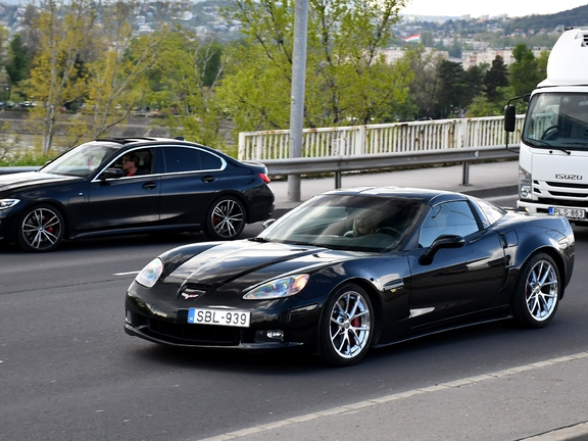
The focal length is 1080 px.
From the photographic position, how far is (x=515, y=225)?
9294 mm

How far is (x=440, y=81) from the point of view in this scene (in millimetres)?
66276

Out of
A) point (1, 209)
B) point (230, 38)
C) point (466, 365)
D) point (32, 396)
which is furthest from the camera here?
point (230, 38)

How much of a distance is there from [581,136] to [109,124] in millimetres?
39960

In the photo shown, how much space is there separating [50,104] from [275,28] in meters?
25.8

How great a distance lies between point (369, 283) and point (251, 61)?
28.5 metres

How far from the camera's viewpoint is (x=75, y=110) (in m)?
54.8

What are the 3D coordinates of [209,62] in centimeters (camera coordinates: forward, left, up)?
(7161, 557, 1044)

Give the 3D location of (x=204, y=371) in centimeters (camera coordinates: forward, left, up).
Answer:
(740, 61, -103)

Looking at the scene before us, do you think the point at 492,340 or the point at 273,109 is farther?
the point at 273,109

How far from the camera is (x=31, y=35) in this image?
5565 centimetres

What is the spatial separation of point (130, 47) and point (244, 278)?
151 ft

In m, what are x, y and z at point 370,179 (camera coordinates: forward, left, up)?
(23.66, -1.66, 0.90)

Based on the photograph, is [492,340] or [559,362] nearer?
[559,362]

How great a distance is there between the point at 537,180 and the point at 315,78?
14807 mm

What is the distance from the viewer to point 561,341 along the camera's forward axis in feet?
29.4

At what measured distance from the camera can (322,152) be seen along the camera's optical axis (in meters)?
23.8

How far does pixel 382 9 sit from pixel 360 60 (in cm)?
155

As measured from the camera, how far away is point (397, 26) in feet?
100

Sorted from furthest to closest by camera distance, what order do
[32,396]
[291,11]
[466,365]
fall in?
[291,11] > [466,365] > [32,396]

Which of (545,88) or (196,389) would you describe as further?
(545,88)

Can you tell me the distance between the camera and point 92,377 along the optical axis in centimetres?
720

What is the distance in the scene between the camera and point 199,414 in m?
6.25
